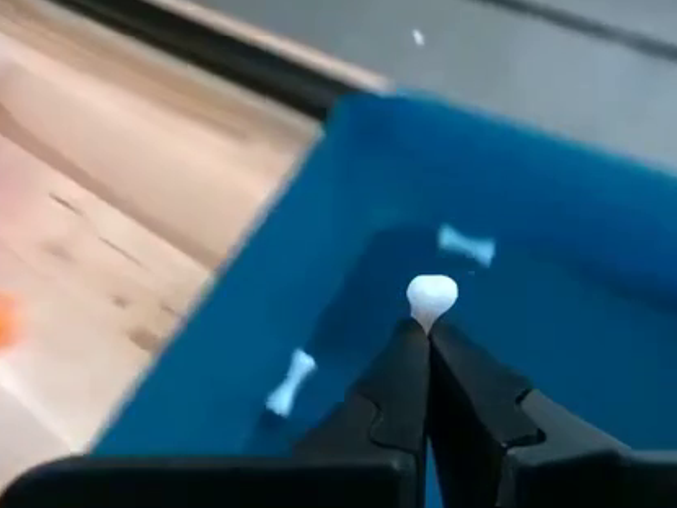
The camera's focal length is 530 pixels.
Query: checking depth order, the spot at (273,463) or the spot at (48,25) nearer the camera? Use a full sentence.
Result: Of the spot at (273,463) and the spot at (48,25), the shallower in depth is the spot at (273,463).
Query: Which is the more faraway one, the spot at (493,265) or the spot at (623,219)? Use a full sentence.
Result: Between the spot at (493,265) and the spot at (623,219), the greater distance from the camera belongs to the spot at (493,265).
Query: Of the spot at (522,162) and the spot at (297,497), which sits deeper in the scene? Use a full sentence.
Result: Comparing the spot at (522,162) with the spot at (297,497), the object at greater depth is the spot at (522,162).
